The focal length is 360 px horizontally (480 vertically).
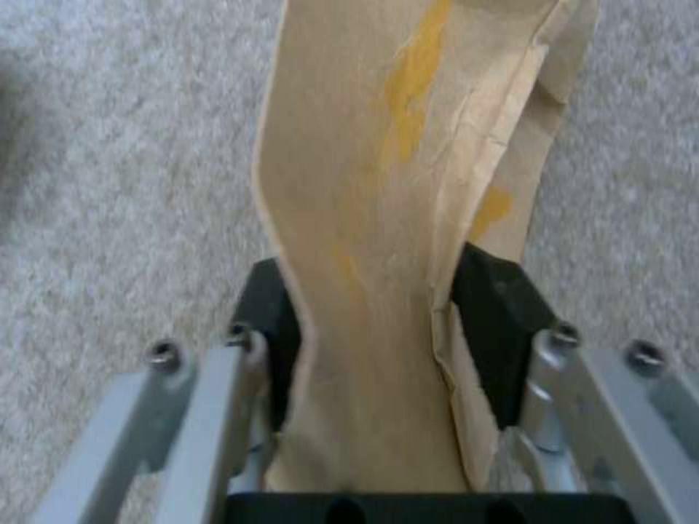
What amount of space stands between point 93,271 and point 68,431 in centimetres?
4.9

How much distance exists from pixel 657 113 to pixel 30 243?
276 millimetres

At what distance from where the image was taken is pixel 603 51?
0.159 m

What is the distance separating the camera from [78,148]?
0.547ft

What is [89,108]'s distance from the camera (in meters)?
0.172

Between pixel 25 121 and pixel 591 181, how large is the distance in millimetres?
259

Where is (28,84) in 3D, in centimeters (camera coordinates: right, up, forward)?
(-16.0, 6.6, 17.7)

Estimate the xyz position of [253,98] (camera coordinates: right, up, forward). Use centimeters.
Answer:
(-4.5, 5.8, 16.7)

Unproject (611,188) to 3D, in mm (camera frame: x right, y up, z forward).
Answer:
(106, 23, 144)

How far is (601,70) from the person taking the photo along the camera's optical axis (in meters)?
0.157

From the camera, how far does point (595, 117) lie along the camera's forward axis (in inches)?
5.96

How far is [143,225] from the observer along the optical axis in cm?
15.5

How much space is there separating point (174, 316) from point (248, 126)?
0.071 meters

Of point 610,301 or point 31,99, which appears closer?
point 610,301

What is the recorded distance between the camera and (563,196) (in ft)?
0.474

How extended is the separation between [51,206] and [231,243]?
87mm

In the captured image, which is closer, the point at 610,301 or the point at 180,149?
the point at 610,301

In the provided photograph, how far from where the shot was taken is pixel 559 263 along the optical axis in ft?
0.455

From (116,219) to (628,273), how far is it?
0.212m

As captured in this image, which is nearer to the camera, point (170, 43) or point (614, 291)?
point (614, 291)

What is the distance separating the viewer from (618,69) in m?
0.156
